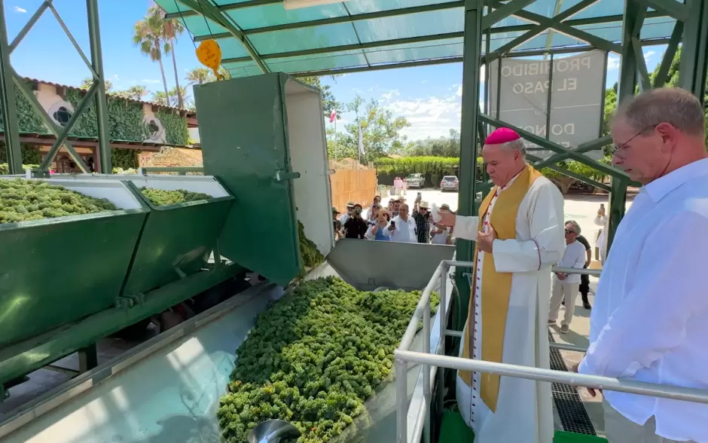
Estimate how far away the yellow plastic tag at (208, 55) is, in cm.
422.3
